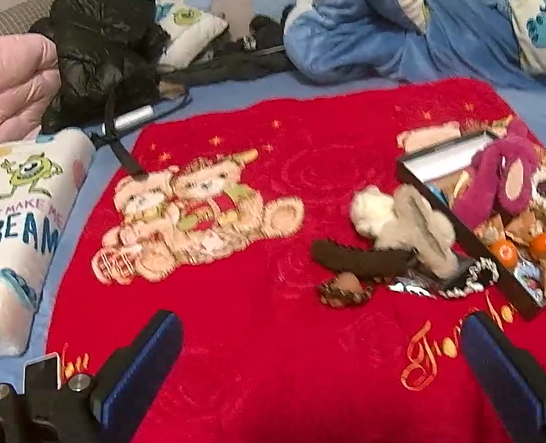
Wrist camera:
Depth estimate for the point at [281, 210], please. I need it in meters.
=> 0.508 meters
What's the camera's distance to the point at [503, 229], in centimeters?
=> 35.0 centimeters
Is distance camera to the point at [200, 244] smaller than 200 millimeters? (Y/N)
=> N
